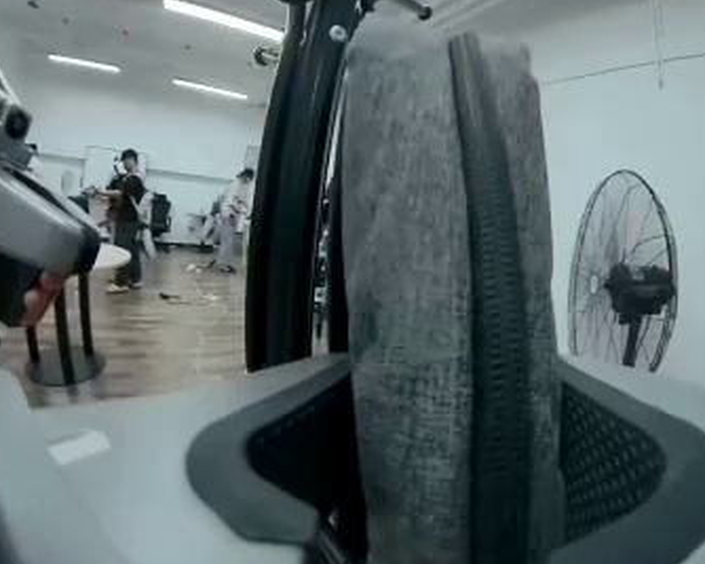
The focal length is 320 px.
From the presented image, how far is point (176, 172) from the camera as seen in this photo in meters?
5.183

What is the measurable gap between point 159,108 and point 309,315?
20.729ft

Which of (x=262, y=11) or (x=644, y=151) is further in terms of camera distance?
(x=262, y=11)

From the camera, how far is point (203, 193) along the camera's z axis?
5.354m

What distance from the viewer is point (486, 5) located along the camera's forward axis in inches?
56.37

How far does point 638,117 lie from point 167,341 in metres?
3.899

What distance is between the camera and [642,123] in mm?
981

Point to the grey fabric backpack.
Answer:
(431, 305)

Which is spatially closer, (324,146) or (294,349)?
(324,146)

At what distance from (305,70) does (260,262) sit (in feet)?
0.411

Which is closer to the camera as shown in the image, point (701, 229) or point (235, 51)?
point (701, 229)

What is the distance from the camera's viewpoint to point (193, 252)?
5.577 meters

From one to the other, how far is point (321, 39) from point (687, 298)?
165.0 cm

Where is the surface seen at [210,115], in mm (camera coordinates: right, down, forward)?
(-2581, -2669, 5053)

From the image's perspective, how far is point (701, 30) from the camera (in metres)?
0.583

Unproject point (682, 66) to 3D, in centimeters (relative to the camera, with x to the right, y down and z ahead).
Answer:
(148.9, -94.8, 72.8)

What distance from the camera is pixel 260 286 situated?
0.222 metres

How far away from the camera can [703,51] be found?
614 mm
